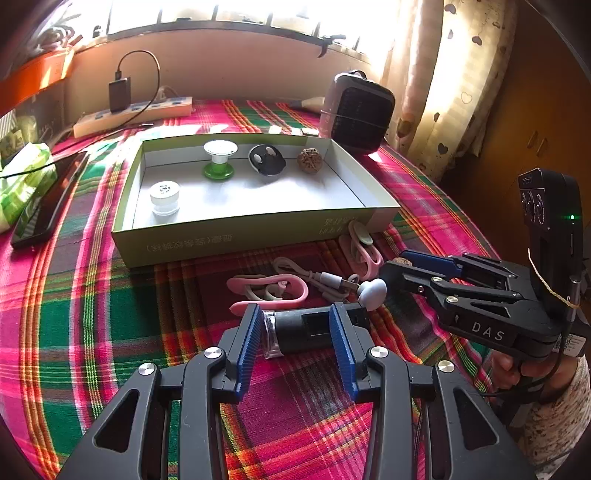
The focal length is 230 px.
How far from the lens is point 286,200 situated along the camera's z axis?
22.0 centimetres

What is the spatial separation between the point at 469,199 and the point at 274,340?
3.575 ft

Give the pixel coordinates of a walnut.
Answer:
(309, 160)

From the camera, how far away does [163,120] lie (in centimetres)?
30.5

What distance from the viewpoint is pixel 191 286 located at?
13.9cm

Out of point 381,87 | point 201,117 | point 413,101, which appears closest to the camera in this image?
point 381,87

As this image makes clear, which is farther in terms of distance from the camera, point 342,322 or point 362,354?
point 342,322

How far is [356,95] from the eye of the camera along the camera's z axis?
27.3cm

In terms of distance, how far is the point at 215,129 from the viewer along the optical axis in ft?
0.99

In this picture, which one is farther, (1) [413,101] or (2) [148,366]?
(1) [413,101]

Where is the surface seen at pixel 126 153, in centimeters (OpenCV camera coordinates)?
(-22.5, -13.0, 22.1)

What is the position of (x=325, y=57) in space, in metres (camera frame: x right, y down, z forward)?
(0.083, -0.540, 0.464)

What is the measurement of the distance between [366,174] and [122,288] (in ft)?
0.83

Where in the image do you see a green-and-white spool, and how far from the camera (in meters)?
(220,161), 0.207 meters

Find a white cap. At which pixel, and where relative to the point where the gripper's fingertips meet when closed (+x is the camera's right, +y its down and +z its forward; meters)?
(164,199), offset (-0.104, -0.075, 0.026)

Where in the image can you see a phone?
(44, 211)

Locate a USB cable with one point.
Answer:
[325, 279]

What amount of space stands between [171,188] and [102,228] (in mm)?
74

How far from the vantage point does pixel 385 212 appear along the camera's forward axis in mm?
197

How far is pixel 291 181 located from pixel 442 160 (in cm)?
86.9

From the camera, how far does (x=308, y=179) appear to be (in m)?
0.26

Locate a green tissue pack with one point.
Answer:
(22, 177)

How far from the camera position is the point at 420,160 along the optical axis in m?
0.83
